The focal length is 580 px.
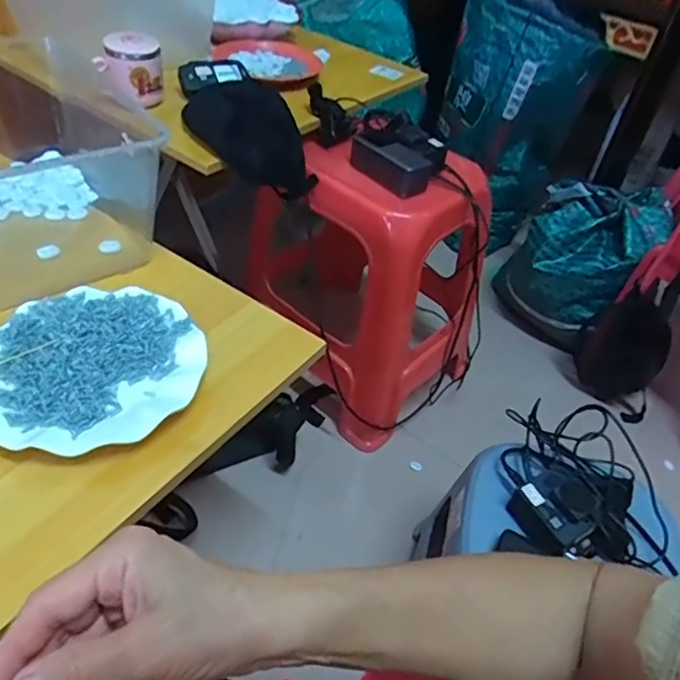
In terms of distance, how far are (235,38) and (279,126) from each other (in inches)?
11.57

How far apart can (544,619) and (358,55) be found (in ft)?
3.359

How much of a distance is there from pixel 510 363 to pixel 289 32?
0.774 meters

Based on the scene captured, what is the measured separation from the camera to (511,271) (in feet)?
4.108

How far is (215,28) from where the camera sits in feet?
3.201

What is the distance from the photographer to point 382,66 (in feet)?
3.483

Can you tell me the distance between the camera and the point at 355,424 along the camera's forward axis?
104.9 centimetres

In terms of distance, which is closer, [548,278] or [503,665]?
[503,665]

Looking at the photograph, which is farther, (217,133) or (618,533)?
(217,133)

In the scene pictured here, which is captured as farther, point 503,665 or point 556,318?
point 556,318

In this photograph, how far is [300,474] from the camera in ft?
3.349

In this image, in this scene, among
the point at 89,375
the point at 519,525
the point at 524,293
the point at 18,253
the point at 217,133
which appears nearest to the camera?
the point at 89,375

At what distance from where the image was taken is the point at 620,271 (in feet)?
3.575

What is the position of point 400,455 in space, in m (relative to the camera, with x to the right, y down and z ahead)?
(0.111, 0.213, 1.064)

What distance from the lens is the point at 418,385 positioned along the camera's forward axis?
3.642ft

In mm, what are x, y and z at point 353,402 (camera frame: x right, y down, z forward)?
(23, 110, 1015)

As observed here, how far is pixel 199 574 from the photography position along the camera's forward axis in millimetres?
271

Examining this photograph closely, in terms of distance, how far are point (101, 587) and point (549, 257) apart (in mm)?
1058

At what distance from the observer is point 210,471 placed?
37.09 inches

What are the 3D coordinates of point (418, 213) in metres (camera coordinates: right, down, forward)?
(0.113, -0.182, 0.831)

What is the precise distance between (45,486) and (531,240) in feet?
3.304

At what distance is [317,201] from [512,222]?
75.8cm

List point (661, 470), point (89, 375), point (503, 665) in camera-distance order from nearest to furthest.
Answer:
point (503, 665)
point (89, 375)
point (661, 470)
